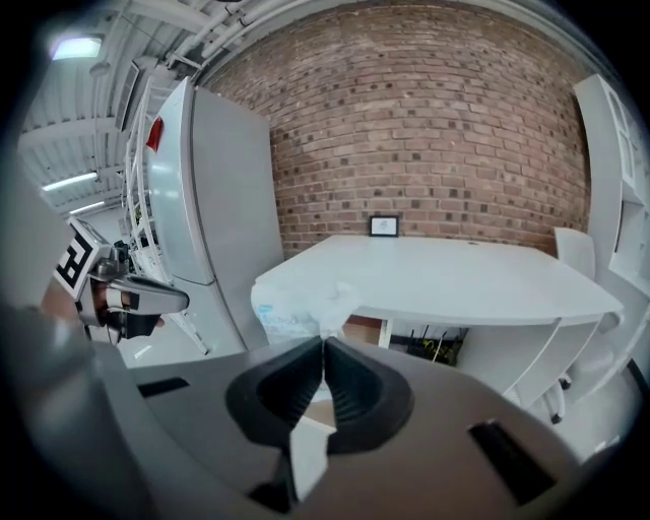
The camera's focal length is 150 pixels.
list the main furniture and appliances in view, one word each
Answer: desk, fridge, chair, shelves
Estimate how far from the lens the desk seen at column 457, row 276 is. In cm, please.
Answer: roughly 33.7 centimetres
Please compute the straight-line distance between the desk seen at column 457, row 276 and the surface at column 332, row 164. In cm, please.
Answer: roughly 77.8 centimetres
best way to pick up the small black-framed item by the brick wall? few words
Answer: gently, by the frame edges
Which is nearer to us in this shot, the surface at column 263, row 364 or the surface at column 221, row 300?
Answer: the surface at column 263, row 364
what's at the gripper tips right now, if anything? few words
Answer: crumpled translucent plastic, like a bag
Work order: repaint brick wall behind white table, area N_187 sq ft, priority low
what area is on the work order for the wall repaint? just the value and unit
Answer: N_187 sq ft
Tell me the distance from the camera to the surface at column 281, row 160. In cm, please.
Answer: roughly 84.1 centimetres
